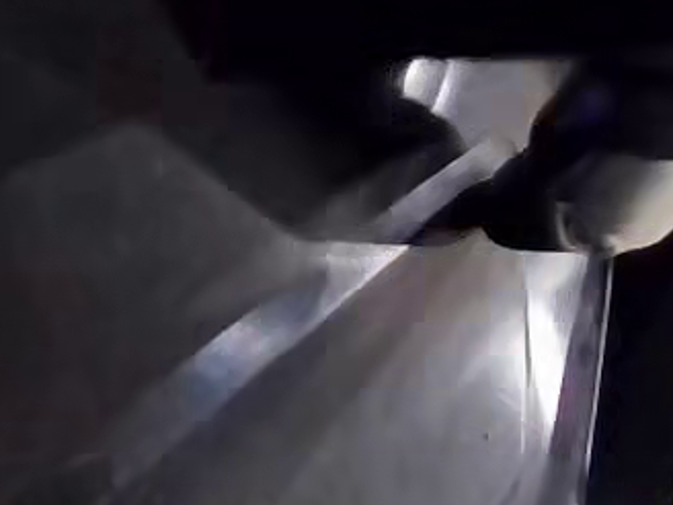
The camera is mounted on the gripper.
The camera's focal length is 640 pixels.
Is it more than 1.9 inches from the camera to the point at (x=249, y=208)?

Yes

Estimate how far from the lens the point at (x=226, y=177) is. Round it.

Approx. 8 centimetres

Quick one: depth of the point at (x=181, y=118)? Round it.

Approx. 7 centimetres

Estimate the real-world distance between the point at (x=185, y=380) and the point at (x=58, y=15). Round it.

Approx. 4 centimetres

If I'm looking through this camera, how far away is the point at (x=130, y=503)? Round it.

Approx. 7 centimetres

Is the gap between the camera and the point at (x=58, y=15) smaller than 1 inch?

No

